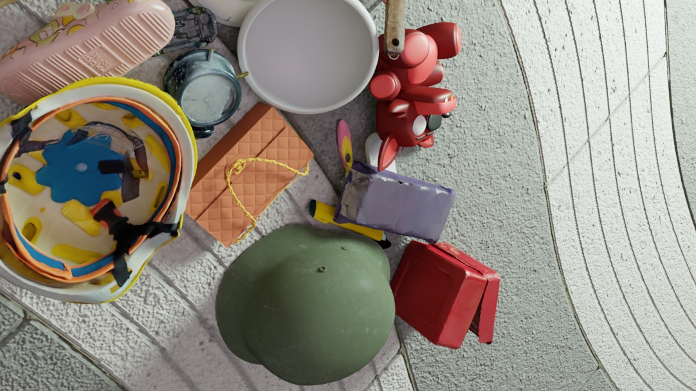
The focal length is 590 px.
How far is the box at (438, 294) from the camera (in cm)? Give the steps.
Endpoints: (391, 286), (499, 286)
Physical size ≈ 17.2 cm
Apparent size = 499 − 391 = 108 px
Depth = focal length × physical size ÷ apparent size = 590 × 17.2 ÷ 108 = 94.0 cm
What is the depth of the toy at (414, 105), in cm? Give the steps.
Endpoints: (455, 23), (379, 170)
Physical size ≈ 23.6 cm
Apparent size = √((455 − 379)² + (170 − 23)²) = 165 px
Depth = focal length × physical size ÷ apparent size = 590 × 23.6 ÷ 165 = 84.4 cm
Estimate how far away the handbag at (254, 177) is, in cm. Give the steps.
Endpoints: (290, 125), (196, 223)
Physical size ≈ 17.9 cm
Apparent size = √((290 − 196)² + (223 − 125)²) = 136 px
Depth = focal length × physical size ÷ apparent size = 590 × 17.9 ÷ 136 = 77.7 cm
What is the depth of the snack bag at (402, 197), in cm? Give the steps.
Endpoints: (342, 190), (446, 221)
Physical size ≈ 16.4 cm
Apparent size = √((446 − 342)² + (221 − 190)²) = 109 px
Depth = focal length × physical size ÷ apparent size = 590 × 16.4 ÷ 109 = 88.8 cm
